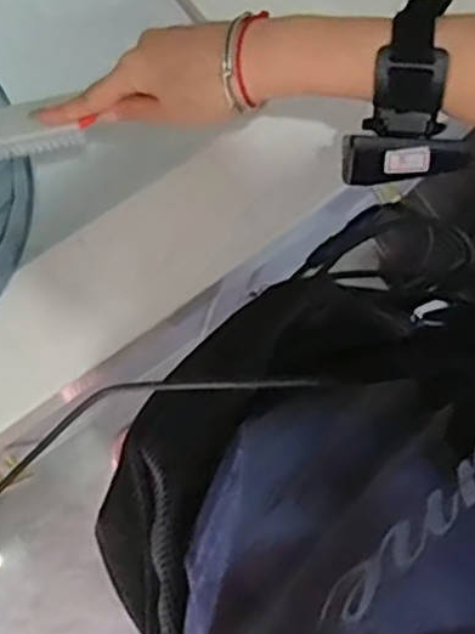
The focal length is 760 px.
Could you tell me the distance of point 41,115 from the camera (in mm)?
504

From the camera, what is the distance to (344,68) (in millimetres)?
411

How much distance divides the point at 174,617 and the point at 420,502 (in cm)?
20.7

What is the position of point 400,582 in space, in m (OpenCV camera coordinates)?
(0.046, 0.076, 0.230)

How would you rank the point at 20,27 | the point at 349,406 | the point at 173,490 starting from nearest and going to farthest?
the point at 349,406 < the point at 173,490 < the point at 20,27

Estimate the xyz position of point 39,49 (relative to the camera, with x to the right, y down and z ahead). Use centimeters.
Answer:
(-17.9, -24.2, 66.3)

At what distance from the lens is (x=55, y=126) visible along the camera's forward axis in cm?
49.8

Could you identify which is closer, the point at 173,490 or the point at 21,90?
the point at 173,490

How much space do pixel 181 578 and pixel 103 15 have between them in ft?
1.617

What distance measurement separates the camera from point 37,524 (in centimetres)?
133.6

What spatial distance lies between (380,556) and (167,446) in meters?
0.211

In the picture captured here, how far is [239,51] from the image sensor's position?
421 mm

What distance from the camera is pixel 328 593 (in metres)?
0.245

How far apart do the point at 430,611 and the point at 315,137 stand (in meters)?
0.374

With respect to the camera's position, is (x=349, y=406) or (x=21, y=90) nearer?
(x=349, y=406)

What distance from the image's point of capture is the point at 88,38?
674 millimetres

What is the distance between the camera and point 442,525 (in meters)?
0.236

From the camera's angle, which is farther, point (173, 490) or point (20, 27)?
point (20, 27)

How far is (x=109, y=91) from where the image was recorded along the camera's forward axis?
469mm

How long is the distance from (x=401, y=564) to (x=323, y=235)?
0.459 meters

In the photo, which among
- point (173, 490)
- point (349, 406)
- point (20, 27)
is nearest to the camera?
point (349, 406)

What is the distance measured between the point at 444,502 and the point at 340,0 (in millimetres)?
424

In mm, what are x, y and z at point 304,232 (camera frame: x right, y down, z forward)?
(58, -75, 674)
